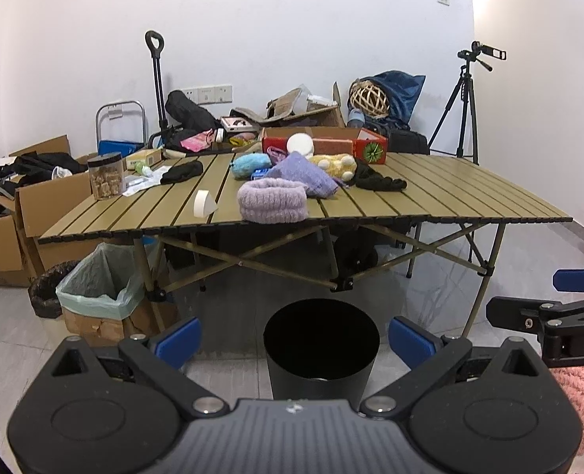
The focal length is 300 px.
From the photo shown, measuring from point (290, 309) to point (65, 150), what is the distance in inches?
62.00

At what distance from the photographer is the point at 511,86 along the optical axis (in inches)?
63.30

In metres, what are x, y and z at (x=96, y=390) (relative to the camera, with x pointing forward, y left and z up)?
(0.054, 0.049, -0.037)

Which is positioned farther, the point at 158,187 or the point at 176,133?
the point at 176,133

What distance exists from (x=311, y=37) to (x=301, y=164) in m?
1.117

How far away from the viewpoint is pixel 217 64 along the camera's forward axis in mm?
1243

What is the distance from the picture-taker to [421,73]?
1.338 m

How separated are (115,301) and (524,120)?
257.5 centimetres

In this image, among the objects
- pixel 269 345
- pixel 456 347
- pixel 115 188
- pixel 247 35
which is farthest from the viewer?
pixel 247 35

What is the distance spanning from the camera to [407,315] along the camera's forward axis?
0.937 metres

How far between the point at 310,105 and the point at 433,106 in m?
0.844

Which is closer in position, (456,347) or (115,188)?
(456,347)

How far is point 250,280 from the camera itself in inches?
45.15

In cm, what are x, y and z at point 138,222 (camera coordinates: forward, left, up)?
(44.3, 25.5, 2.5)

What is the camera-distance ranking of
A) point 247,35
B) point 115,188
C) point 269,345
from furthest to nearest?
point 247,35 → point 115,188 → point 269,345

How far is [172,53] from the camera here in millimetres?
1178

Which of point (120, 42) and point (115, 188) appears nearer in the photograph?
point (115, 188)

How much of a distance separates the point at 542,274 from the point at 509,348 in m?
1.583

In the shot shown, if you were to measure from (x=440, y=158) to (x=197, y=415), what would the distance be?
1.077 m

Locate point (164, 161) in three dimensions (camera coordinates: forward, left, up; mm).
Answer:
(874, 415, 247)

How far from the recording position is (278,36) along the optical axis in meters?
1.207

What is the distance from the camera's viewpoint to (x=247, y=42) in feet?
3.960

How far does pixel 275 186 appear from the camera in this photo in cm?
42.5
